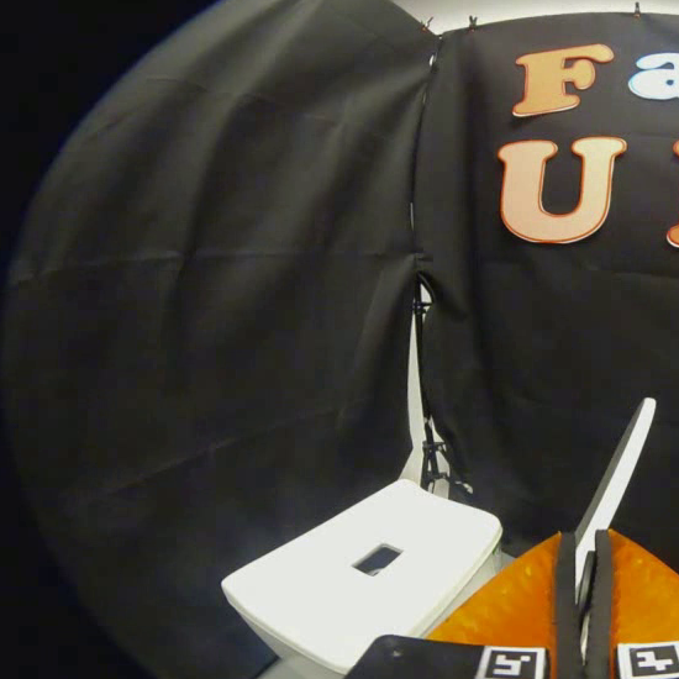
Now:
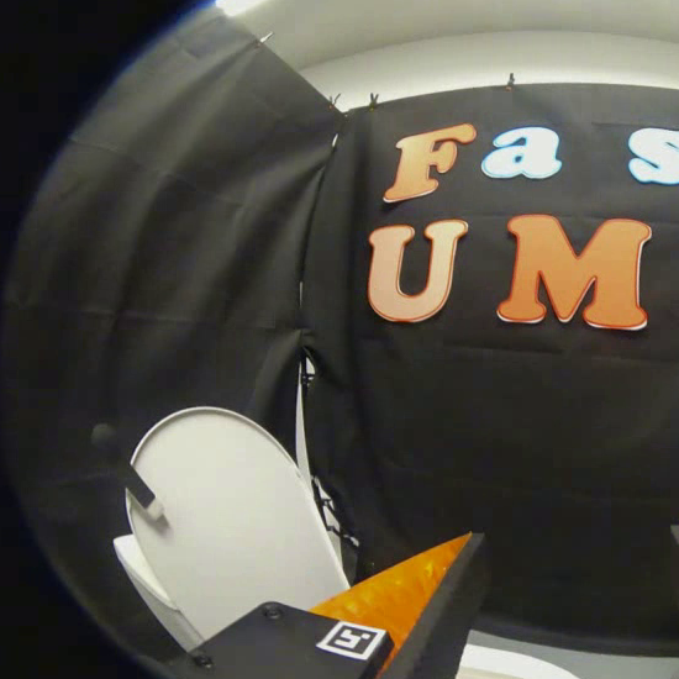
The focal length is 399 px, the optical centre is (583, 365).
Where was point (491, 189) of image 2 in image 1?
[644, 110]
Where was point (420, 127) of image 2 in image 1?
[540, 47]
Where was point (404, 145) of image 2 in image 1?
[526, 61]
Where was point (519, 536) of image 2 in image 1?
[667, 480]
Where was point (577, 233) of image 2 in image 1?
out of view
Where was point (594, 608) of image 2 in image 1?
out of view
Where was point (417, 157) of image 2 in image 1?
[547, 73]
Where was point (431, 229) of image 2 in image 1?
[580, 144]
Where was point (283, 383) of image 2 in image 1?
[396, 315]
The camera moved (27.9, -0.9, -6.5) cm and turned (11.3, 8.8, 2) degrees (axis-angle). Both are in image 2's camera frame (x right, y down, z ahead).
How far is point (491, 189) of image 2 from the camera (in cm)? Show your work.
Same point in image 1: (644, 110)
Lens distortion: too large to triangulate
Depth: about 106.8 cm
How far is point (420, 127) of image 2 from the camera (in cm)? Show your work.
Same point in image 1: (540, 47)
Lens distortion: too large to triangulate
Depth: about 109.7 cm
